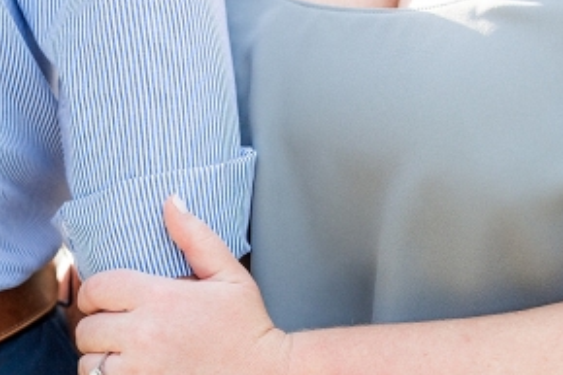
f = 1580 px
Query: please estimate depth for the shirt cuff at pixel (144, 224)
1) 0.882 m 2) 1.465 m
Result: 1
